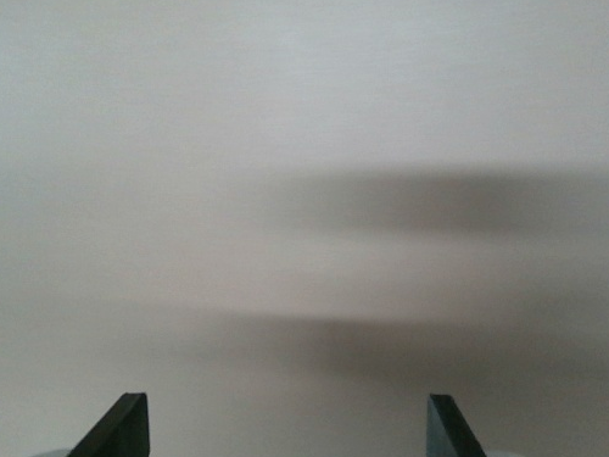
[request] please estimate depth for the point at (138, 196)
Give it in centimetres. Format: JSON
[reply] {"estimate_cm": 26.3}
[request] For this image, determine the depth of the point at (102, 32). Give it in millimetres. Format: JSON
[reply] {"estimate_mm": 246}
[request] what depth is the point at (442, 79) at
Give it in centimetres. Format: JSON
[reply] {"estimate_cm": 21.5}
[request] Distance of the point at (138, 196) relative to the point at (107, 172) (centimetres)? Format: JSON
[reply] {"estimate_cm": 2.2}
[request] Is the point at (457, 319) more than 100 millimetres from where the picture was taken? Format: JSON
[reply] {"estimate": true}
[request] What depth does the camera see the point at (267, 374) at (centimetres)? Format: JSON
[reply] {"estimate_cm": 27.0}
